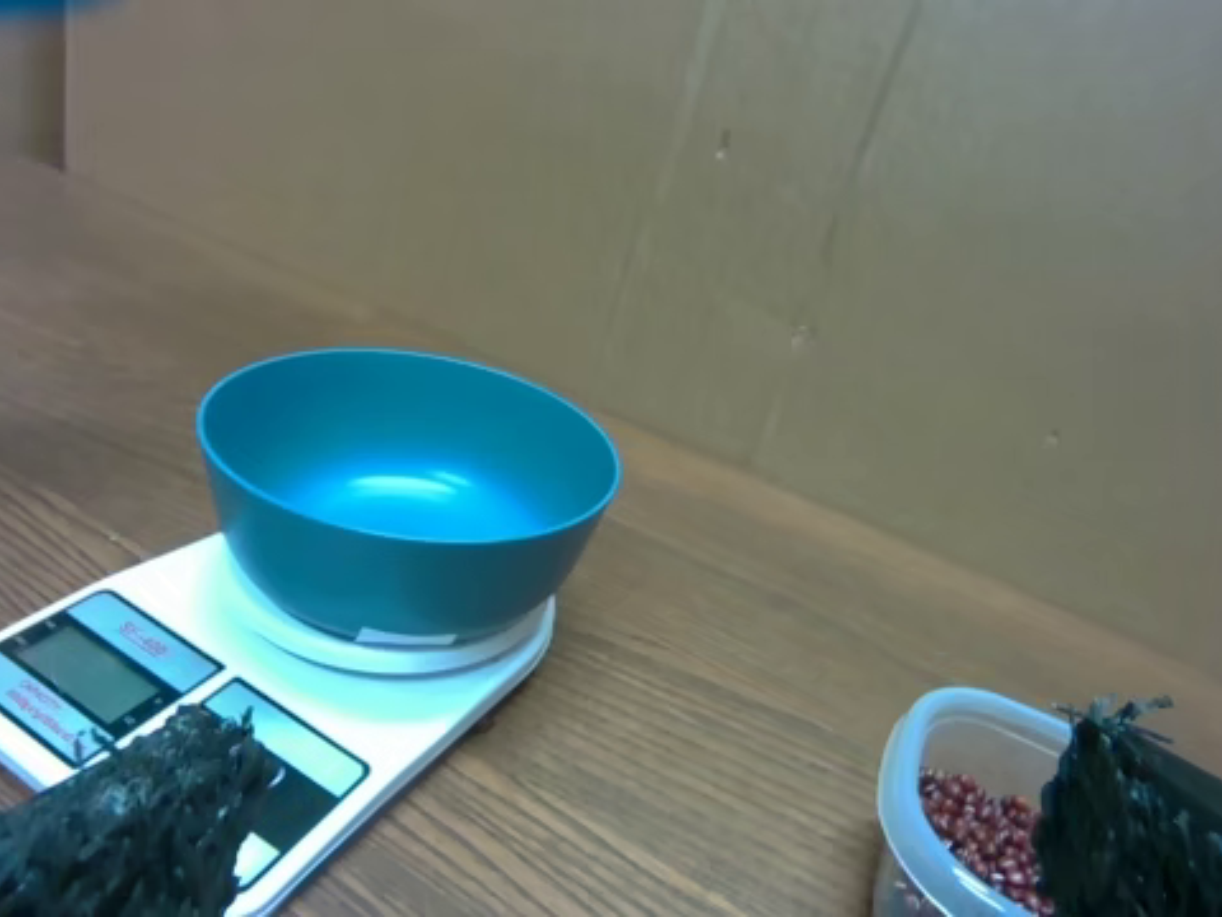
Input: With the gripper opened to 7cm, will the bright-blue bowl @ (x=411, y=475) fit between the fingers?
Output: nope
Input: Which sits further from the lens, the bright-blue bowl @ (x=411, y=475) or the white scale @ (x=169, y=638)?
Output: the bright-blue bowl
